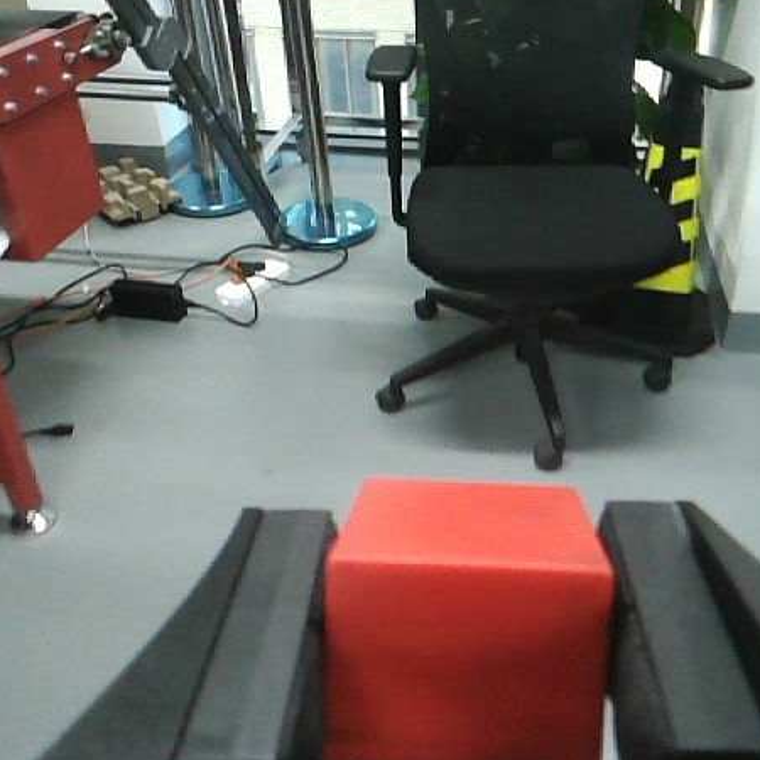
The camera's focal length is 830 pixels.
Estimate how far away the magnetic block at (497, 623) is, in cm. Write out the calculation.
Real size ≈ 3.1 cm
Edges: (326, 622), (608, 625)
Size in the image = √((608 − 326)² + (625 − 622)²) = 282 px
Distance from the camera = focal length × real size / size in the image = 830 × 3.1 / 282 = 9.1 cm
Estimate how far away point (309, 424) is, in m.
1.70
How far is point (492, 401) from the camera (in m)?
1.76
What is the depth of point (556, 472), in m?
1.58
